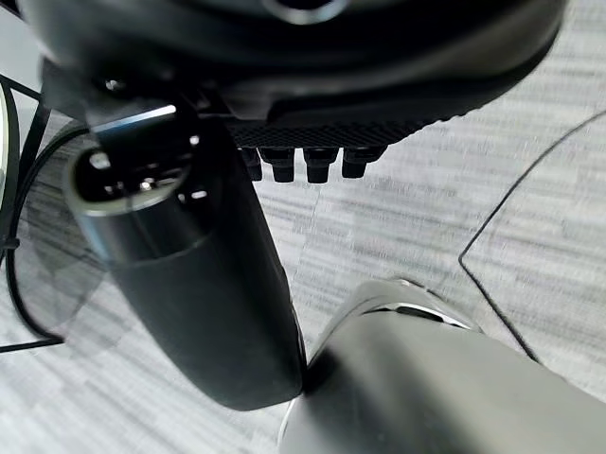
### Can you tell how far the surface at column 52, row 254 is from the camera? Tell me briefly.
104.2 centimeters, roughly.

### Tell me if the surface at column 572, row 306 is nearer to the camera than 30 centimeters. Return a boolean.
false

### How much distance separates the camera from the surface at column 484, row 353? Tell me briefly.
Roughly 11.4 centimeters.

### Tell me which of the surface at column 599, row 260 and the surface at column 340, row 427 is more distant from the lens. Answer in a sentence.
The surface at column 599, row 260 is further away.

